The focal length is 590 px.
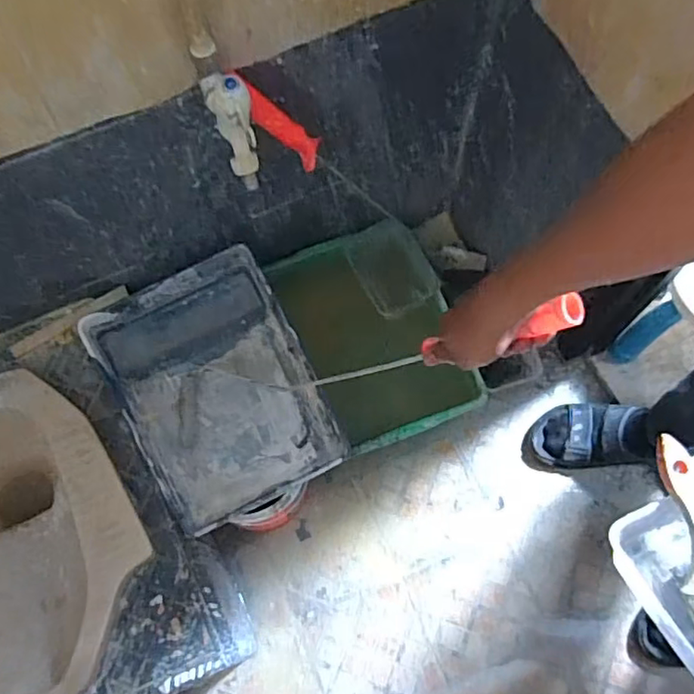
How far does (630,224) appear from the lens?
0.387 metres

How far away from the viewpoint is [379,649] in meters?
0.923

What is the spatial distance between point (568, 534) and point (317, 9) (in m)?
0.863

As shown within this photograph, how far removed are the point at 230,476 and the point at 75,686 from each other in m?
0.347

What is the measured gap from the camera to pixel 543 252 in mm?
435

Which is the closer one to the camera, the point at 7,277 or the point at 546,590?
the point at 7,277

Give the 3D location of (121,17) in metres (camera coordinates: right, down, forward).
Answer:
(-0.230, -0.322, 0.667)

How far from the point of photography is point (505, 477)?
41.56 inches

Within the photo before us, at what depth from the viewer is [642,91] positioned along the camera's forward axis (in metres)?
0.698

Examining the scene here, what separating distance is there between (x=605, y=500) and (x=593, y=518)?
0.041 m

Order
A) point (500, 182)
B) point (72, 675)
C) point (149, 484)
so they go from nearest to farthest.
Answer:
point (72, 675) → point (149, 484) → point (500, 182)

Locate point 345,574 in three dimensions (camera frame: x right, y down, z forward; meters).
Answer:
(-0.002, 0.404, 0.976)

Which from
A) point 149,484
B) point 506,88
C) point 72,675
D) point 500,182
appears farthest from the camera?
point 500,182

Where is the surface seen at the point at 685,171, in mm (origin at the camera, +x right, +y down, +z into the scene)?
(186, -90, 356)

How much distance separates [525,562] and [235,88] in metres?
0.828

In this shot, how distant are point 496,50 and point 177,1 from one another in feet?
1.512

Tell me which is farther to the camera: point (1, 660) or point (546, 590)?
point (546, 590)

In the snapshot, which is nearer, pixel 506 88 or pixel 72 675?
pixel 72 675

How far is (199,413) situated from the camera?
35.17 inches

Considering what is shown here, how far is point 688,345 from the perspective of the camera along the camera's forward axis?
1.110 m

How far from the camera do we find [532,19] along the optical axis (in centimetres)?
85.2

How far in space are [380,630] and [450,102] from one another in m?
0.866

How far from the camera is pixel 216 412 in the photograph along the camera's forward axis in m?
0.894
